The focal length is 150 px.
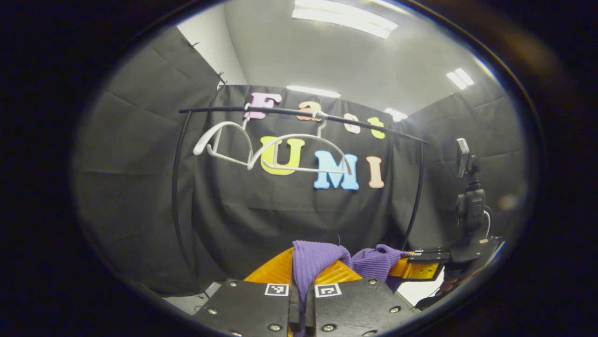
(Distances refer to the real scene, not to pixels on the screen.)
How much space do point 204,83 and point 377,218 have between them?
6.414 feet

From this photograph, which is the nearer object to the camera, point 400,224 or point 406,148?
point 400,224

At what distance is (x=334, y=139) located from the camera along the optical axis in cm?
111.6

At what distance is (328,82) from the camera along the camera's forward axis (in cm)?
229.3

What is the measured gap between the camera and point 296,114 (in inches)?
16.36

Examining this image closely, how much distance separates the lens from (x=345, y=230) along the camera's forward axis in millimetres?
958

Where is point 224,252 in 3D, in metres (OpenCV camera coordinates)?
(-0.540, 0.680, 0.834)

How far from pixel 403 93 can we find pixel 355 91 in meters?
0.97

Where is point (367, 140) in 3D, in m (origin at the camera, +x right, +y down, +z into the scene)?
(0.588, -0.290, 1.160)

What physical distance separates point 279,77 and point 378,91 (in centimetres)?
190.9

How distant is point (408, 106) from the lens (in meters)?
2.17

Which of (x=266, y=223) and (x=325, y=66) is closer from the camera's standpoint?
(x=266, y=223)

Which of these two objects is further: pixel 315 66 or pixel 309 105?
pixel 315 66

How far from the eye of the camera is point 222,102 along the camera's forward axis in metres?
1.09

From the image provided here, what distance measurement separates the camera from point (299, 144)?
1149 millimetres

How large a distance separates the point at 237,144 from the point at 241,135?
0.310ft

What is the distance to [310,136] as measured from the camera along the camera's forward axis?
15.52 inches

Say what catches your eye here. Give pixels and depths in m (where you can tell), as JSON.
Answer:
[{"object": "black rail", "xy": [303, 113], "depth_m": 0.413}, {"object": "purple knit garment", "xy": [317, 260]}]
